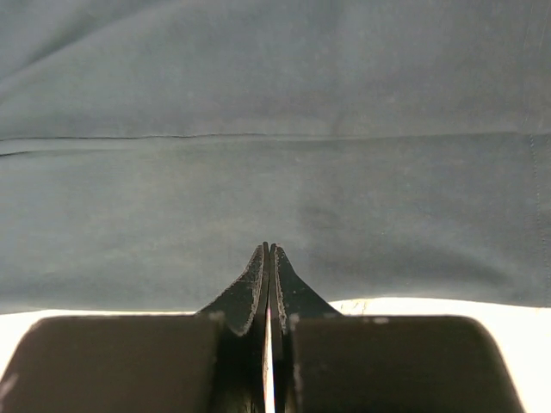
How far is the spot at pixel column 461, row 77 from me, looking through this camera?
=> Looks like 0.158 m.
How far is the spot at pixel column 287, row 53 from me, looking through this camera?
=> Looks like 0.166 m.
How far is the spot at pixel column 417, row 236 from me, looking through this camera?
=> Looks like 0.180 m.
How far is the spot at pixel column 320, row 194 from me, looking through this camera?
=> Looks like 0.182 m.
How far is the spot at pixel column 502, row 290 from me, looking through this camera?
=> Looks like 0.181 m.
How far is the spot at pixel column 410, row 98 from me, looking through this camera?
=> Looks like 0.163 m.
